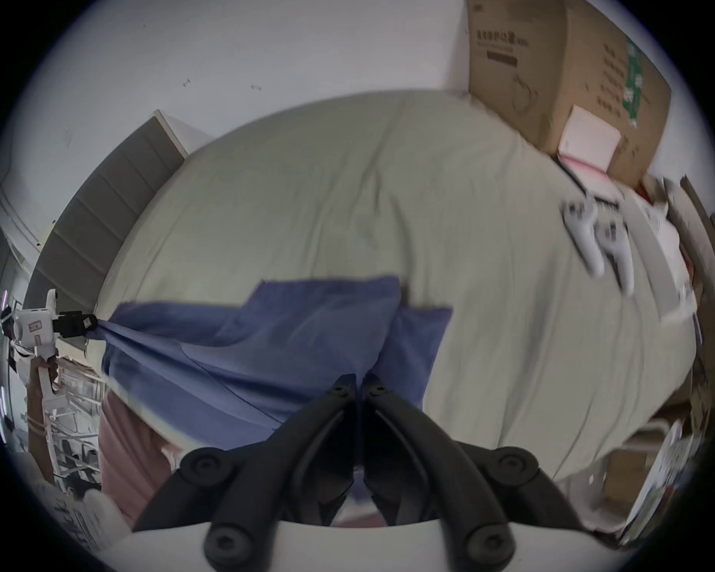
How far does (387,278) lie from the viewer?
0.232 m

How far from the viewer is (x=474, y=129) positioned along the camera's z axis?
1.280 ft

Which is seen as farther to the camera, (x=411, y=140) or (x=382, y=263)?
(x=411, y=140)

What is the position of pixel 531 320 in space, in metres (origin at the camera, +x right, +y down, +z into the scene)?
(0.186, 0.037, 0.182)

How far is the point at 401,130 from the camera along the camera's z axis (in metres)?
0.414

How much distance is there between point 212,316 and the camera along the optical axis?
0.243 meters

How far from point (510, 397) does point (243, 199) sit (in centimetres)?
51.8

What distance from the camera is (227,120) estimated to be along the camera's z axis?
0.762 metres

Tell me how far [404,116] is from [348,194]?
0.380 meters

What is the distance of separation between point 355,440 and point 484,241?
0.255 metres

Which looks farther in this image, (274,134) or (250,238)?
(274,134)

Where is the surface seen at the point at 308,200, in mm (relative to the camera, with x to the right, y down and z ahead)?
(-80, -138, 329)

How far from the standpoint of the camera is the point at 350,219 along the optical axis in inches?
11.32

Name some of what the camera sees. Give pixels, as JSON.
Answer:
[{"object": "shirt", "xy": [268, 343]}]

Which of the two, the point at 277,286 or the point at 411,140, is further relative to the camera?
the point at 411,140

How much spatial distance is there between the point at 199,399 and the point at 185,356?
0.179 ft

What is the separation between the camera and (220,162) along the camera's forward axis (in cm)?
55.6

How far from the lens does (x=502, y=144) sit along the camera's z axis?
34.9cm
